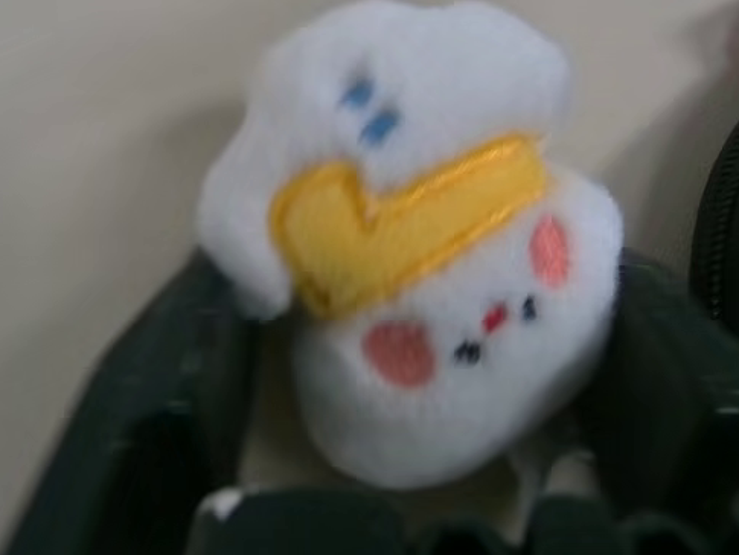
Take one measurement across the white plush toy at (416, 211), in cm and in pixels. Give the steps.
Actual size: about 6.2 cm
Edge pixels: (310, 25), (539, 424)
Size in pixels = sqrt((539 - 310)^2 + (424 - 25)^2) = 460 px
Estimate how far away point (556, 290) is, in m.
0.076
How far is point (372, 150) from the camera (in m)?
0.077
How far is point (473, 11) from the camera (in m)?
0.085
